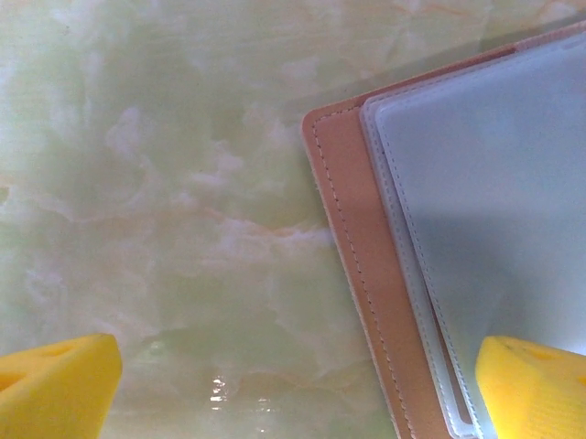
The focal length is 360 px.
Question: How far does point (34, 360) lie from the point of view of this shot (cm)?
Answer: The camera is 7.3 centimetres from point (34, 360).

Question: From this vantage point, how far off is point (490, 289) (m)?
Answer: That's 0.093 metres.

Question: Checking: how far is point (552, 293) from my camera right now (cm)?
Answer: Its depth is about 9.3 centimetres.

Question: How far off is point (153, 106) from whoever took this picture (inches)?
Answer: Depth: 4.2 inches.

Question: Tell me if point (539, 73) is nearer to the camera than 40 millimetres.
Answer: nope

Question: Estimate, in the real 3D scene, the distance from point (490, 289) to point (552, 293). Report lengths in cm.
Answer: ~1.6 centimetres

